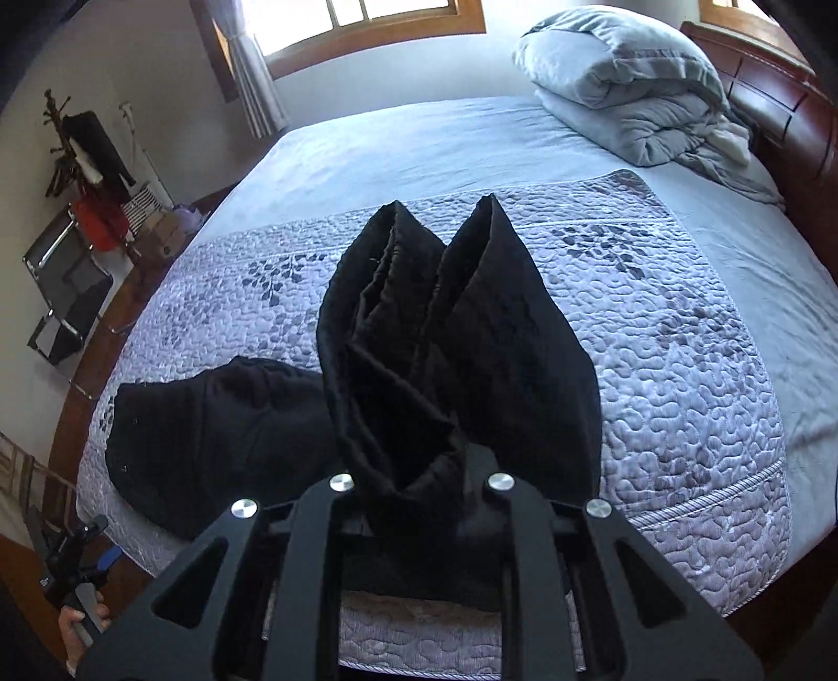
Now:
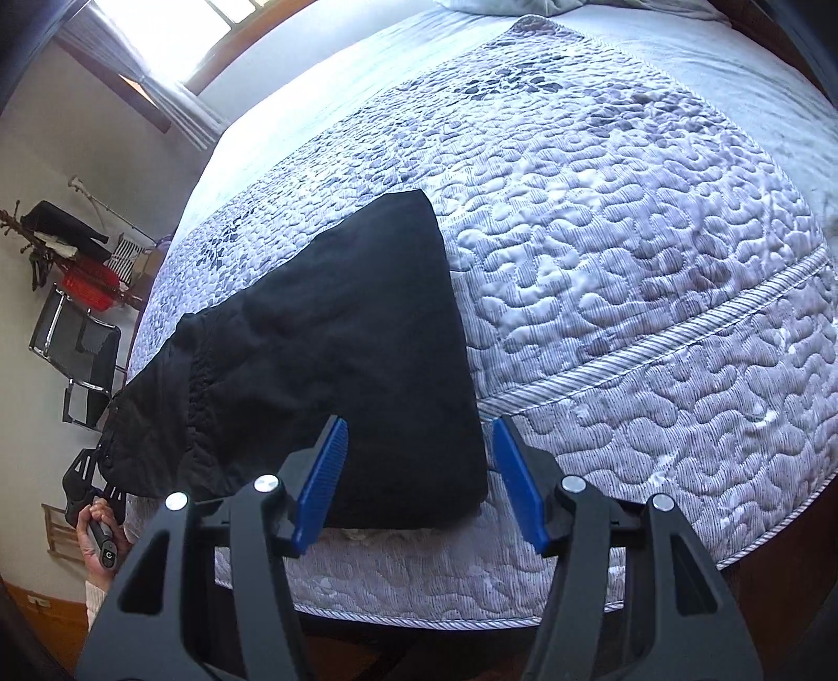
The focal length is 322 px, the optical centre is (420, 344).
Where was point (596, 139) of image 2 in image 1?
[660, 350]
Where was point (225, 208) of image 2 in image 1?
[281, 229]
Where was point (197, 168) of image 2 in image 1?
[246, 155]
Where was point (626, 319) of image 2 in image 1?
[640, 500]
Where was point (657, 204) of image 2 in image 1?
[684, 422]
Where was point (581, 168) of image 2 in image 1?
[645, 377]
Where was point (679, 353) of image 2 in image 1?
[663, 525]
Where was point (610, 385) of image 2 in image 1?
hidden
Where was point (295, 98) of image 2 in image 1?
[374, 136]
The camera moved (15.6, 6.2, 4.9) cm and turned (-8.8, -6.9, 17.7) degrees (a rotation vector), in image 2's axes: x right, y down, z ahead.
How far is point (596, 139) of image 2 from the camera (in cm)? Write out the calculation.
Same point in image 1: (660, 350)
Lens distortion: too large to triangulate
Estimated depth ≈ 23.4 cm
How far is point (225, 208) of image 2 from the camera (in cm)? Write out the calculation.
Same point in image 1: (281, 229)
Lens distortion: too large to triangulate
Estimated depth ≈ 65.8 cm
